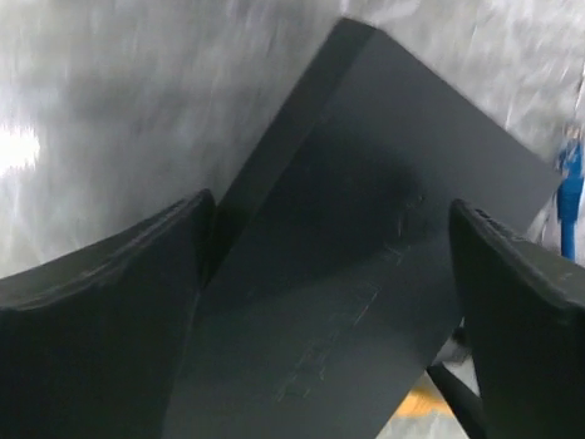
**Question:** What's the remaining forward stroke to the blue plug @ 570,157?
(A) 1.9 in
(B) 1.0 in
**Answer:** A

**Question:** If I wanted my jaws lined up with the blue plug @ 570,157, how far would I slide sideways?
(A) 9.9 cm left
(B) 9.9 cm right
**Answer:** B

